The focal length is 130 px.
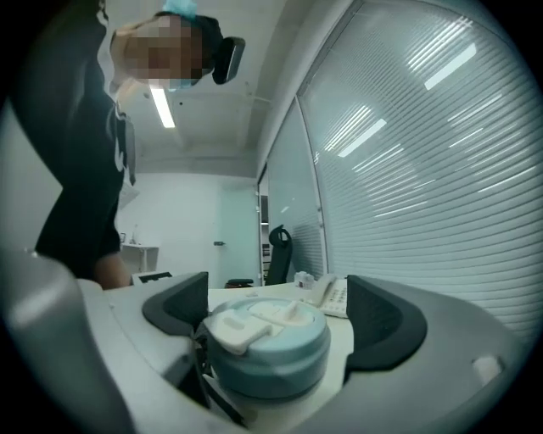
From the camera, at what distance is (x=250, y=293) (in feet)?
1.82

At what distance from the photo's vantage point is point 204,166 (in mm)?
2634

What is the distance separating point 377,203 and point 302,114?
98.8cm

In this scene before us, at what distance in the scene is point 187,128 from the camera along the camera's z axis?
7.286ft

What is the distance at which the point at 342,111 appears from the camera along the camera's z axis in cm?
53.4

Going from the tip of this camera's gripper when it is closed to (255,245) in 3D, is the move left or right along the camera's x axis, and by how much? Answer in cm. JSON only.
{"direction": "left", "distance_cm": 35.9}

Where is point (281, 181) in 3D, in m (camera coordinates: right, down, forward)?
(0.084, -0.387, 1.405)

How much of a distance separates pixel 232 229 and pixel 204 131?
7.711ft

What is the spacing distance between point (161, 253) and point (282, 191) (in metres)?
2.61

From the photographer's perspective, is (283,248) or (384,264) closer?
(384,264)

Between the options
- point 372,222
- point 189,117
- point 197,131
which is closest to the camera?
point 372,222

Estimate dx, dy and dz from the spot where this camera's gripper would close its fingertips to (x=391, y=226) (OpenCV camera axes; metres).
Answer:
(0.421, -0.016, 0.250)

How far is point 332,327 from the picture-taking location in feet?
0.86

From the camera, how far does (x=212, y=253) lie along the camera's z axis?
2.29 metres

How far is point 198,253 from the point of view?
7.268 ft

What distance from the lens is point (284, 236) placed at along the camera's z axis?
1.20 m

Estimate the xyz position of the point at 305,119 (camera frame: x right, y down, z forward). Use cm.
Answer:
(26.7, -81.1, 90.0)

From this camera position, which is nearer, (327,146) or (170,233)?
(327,146)

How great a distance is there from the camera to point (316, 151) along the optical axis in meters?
0.79

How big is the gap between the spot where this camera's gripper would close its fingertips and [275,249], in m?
1.09

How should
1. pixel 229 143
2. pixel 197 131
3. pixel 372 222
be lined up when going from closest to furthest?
pixel 372 222 → pixel 197 131 → pixel 229 143

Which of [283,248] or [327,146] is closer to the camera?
[327,146]

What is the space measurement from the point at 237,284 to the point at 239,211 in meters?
1.77

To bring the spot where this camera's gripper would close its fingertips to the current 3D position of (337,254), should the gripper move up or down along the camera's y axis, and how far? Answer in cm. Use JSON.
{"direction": "down", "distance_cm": 14.8}

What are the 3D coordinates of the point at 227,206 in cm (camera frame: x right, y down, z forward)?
(-95.7, -20.5, 256.9)

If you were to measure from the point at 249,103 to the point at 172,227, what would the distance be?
109.17 inches

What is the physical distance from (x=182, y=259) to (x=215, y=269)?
0.68m
